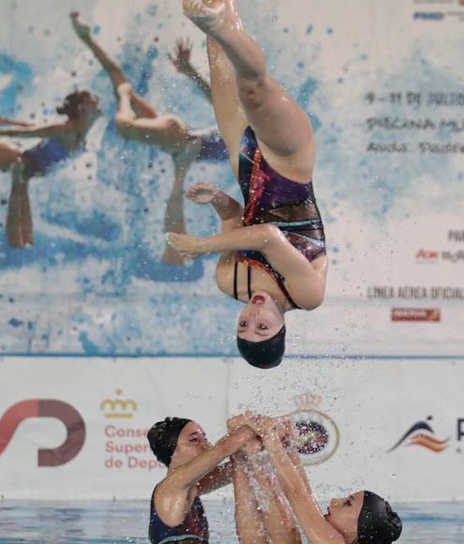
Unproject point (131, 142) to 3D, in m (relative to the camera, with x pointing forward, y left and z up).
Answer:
(18.77, 0.69, 0.89)

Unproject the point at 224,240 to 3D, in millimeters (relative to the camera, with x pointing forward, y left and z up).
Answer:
(10609, 31, 121)

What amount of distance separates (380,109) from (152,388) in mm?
2490

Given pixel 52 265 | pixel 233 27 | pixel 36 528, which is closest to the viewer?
pixel 233 27

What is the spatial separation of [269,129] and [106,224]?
773 centimetres

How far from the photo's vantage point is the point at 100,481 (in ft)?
59.8

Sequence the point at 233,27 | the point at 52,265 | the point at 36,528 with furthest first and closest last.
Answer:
the point at 52,265 → the point at 36,528 → the point at 233,27

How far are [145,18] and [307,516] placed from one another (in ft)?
29.2

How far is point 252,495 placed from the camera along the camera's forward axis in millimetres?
10770

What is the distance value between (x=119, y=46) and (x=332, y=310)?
233 centimetres

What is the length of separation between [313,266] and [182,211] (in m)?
7.48

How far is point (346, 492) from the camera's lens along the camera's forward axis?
709 inches

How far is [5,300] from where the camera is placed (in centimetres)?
1869

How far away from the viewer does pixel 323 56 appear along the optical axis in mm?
18828

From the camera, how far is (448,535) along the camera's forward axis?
1587 centimetres

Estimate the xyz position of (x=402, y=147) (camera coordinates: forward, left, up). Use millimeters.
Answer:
(18728, -1167, 849)

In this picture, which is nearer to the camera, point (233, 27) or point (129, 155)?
point (233, 27)

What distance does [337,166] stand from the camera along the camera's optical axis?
61.3ft

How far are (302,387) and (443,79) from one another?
2.35 meters

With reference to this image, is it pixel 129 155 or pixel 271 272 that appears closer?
pixel 271 272

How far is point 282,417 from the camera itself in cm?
1103

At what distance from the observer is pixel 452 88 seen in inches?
740
